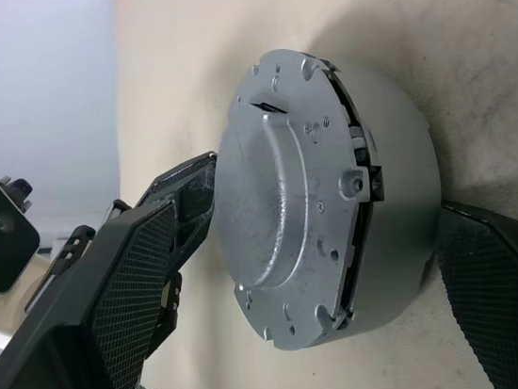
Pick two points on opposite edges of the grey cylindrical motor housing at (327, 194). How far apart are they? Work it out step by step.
Real size ≈ 6.6 cm
Endpoints: (311, 346), (341, 69)
Size in the image = √((341 - 311)² + (346 - 69)²) = 279 px
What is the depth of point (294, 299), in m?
0.098
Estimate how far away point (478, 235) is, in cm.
7.4
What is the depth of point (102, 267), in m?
0.065
